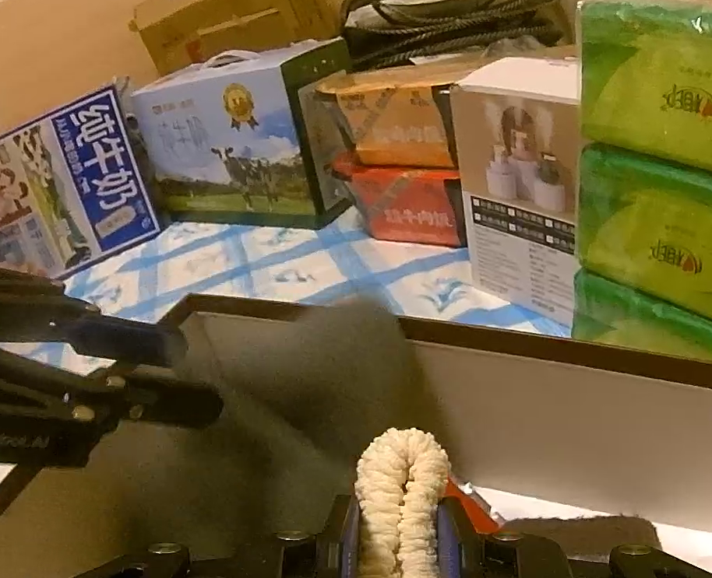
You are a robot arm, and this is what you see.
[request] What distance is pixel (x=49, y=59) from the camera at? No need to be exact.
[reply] 130 centimeters
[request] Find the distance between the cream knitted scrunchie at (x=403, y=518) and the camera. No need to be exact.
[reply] 13 centimeters
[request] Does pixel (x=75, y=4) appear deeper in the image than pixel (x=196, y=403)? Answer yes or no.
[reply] yes
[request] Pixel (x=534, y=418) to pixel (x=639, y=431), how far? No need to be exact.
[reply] 5 centimeters
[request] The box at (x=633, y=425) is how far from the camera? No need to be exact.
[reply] 24 centimeters
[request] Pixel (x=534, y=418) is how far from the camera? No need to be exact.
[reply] 27 centimeters
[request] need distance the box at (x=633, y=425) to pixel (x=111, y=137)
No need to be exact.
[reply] 71 centimeters
